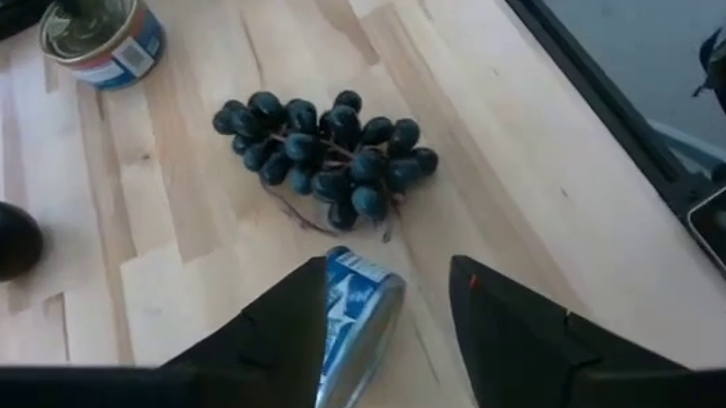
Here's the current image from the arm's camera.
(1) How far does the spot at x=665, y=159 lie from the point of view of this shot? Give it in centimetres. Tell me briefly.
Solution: The distance from the camera to the spot at x=665, y=159 is 25.2 centimetres.
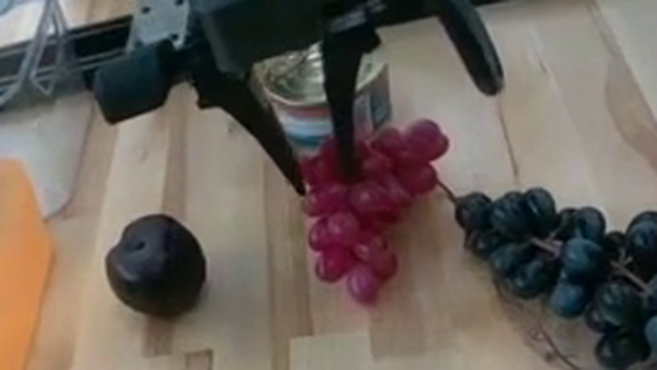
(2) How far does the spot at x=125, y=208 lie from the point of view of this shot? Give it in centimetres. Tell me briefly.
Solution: The distance from the camera to the spot at x=125, y=208 is 53.8 centimetres.
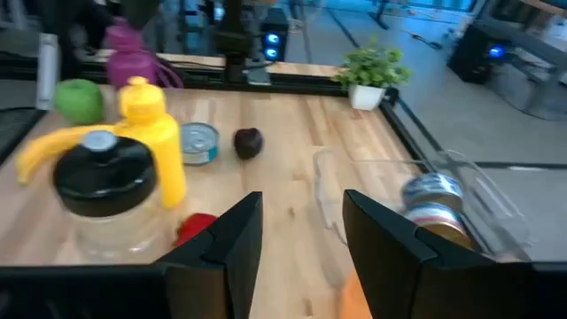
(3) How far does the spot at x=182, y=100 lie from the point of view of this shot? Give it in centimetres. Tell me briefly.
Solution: The distance from the camera to the spot at x=182, y=100 is 64.9 centimetres.
